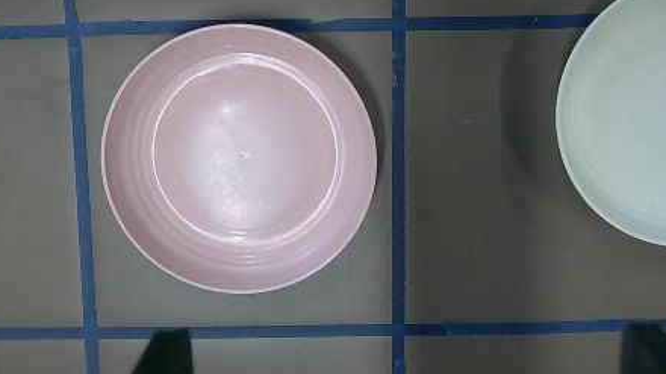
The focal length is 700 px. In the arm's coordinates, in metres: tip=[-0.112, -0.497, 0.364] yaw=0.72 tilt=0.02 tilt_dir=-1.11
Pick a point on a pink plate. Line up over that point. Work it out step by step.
Pink plate: pixel (238, 158)
Going straight down, the gripper lands at: (367, 103)
Gap right in the image ~ -0.099 m
Gap up in the image ~ -0.042 m
Image right, in the arm's axes = (cos(yaw), sin(yaw)) = (cos(0.72), sin(0.72)) = (0.752, 0.659)
Image up, in the arm's axes = (-sin(yaw), cos(yaw)) = (-0.659, 0.752)
Move = gap right * image right + gap up * image up = -0.099 * (0.752, 0.659) + (-0.042) * (-0.659, 0.752) = (-0.047, -0.097) m
New position = tip + move = (-0.112, -0.497) + (-0.047, -0.097) = (-0.159, -0.594) m
Distance to move = sqrt((-0.047)**2 + (-0.097)**2) = 0.108 m
Lined up to begin with (within 0.02 m)? 0.108 >= 0.02, so no
